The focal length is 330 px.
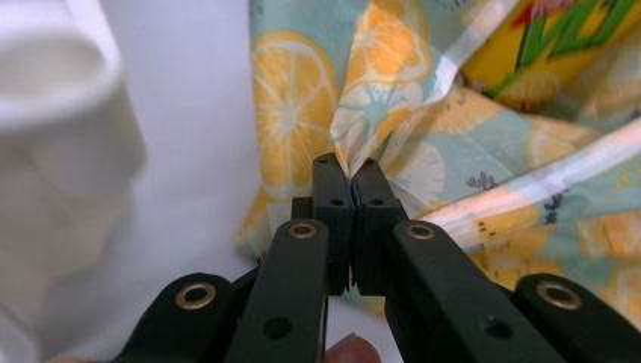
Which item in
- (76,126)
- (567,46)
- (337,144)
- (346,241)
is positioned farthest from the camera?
(567,46)

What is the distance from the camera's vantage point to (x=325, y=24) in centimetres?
11.7

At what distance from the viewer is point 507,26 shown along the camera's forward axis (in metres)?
0.142

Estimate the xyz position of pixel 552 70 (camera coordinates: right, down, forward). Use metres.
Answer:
(0.116, -0.056, 0.162)

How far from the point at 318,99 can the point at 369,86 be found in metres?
0.018

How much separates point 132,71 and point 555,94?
0.217 meters

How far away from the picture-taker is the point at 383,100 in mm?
110

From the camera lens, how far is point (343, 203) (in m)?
0.082

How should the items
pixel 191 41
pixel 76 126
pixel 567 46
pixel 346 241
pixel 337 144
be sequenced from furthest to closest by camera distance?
pixel 191 41
pixel 567 46
pixel 76 126
pixel 337 144
pixel 346 241

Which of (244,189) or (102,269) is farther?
(244,189)

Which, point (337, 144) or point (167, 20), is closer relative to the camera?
point (337, 144)

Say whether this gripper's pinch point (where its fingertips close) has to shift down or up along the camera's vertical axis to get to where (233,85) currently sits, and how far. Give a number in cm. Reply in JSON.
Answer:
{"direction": "up", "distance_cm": 5.1}

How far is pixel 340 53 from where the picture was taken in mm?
118

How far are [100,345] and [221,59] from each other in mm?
139

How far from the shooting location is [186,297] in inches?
2.37

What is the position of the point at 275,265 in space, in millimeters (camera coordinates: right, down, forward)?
(-9, 16, 63)

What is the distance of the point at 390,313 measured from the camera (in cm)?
7.9

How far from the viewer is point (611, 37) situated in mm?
147

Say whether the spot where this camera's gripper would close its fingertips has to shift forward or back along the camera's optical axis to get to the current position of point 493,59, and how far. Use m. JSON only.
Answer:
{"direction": "forward", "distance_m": 0.043}

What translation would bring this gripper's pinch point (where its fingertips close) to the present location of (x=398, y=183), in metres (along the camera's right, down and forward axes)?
(0.020, -0.001, 0.013)

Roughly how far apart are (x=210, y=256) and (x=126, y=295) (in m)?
0.029

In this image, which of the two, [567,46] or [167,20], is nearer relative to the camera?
[567,46]

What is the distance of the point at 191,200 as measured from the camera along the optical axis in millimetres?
131

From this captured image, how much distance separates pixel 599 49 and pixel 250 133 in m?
0.168

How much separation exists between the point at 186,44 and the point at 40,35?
64 mm

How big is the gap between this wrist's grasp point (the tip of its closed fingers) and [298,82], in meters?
0.041

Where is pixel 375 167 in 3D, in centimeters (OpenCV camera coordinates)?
(1.7, -0.5, 10.3)
